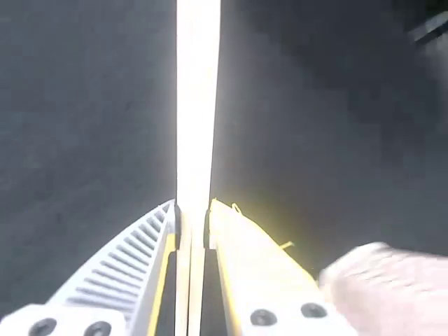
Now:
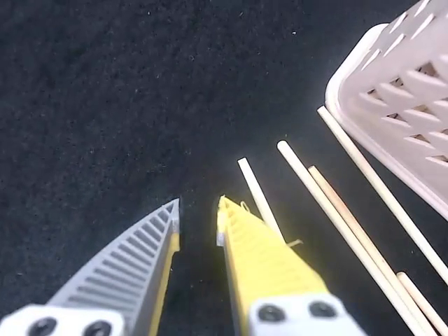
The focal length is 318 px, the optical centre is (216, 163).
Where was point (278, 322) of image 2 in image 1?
on the gripper
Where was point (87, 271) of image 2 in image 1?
on the gripper
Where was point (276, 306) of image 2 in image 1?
on the gripper
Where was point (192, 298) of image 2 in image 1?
out of view
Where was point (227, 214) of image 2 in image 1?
moved
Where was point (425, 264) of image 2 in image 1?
out of view
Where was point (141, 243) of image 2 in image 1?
on the gripper
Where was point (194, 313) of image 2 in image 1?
out of view
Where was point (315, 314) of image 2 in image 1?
on the gripper
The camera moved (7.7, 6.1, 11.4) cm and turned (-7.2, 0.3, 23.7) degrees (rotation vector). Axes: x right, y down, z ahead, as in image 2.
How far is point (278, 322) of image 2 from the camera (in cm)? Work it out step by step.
In image 1: it moves with the camera, so can't triangulate
Depth ≈ 7.2 cm
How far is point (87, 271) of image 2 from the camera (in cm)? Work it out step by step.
In image 1: it moves with the camera, so can't triangulate
Depth ≈ 8.7 cm
